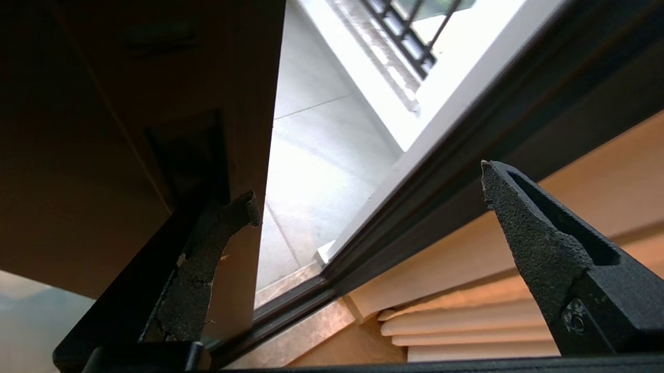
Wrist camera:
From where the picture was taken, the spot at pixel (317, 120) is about 151.5 cm away.
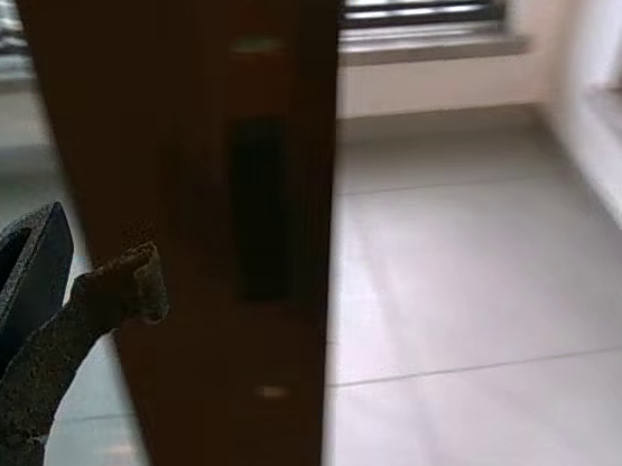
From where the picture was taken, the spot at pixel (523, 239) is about 184.8 cm away.
